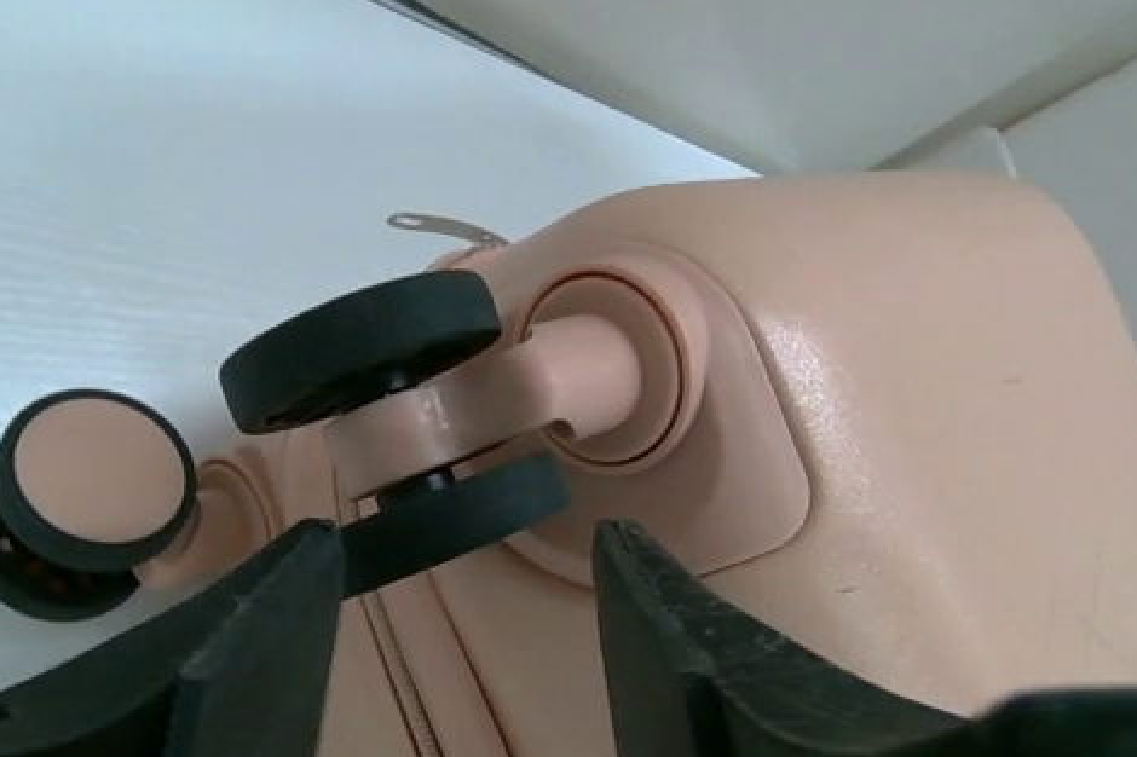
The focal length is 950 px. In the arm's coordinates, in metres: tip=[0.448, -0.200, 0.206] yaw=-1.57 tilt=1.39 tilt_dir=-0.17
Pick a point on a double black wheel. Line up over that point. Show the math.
Double black wheel: at (368, 354)
Where the gripper would land: (374, 567)
Gap right in the image ≈ -0.012 m
Gap up in the image ≈ 0.034 m
Image right, in the arm's axes = (cos(yaw), sin(yaw)) = (cos(-1.57), sin(-1.57)) = (0.001, -1.000)
Image up, in the arm's axes = (-sin(yaw), cos(yaw)) = (1.000, 0.001)
Move = gap right × image right + gap up × image up = -0.012 × (0.001, -1.000) + 0.034 × (1.000, 0.001) = (0.034, 0.012) m
Goal = tip + move = (0.448, -0.200) + (0.034, 0.012) = (0.482, -0.188) m
Length of the move = √(0.034² + 0.012²) = 0.036 m
Lined up before moving (within 0.02 m)? 0.036 ≥ 0.02, so no
